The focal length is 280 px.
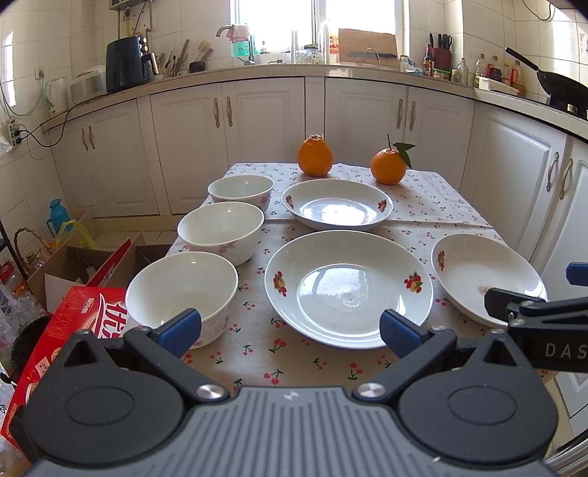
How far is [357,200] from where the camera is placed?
1.574ft

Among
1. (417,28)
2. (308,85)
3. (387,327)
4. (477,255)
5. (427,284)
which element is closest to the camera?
(387,327)

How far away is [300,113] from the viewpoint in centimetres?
111.0

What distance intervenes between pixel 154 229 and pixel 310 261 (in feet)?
4.697

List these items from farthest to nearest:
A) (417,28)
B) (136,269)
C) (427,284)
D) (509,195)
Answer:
(417,28) > (509,195) > (136,269) > (427,284)

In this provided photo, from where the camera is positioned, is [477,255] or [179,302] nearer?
[179,302]

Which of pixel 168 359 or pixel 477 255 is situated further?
pixel 477 255

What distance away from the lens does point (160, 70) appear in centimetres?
129.3

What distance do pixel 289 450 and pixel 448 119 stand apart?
55.75 inches

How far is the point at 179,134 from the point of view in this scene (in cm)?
117.5

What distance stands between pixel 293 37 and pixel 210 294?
5.122 feet

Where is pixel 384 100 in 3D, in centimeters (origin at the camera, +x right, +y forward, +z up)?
(41.7, 104.6, 65.2)

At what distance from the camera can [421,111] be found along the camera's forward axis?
1048mm

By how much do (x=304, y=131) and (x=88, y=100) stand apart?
1.248 m

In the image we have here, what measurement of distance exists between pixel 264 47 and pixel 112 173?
3.860ft

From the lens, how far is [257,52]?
4.421 ft

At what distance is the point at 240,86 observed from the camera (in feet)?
3.418

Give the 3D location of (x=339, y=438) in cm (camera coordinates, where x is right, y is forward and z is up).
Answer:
(1.0, 4.4, -3.8)

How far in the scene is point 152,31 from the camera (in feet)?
3.896

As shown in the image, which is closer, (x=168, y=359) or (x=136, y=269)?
(x=168, y=359)

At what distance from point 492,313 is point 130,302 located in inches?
11.27

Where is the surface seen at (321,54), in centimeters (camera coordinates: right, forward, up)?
(17.1, 127.6, 109.5)

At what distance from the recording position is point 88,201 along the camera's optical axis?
1.390 meters
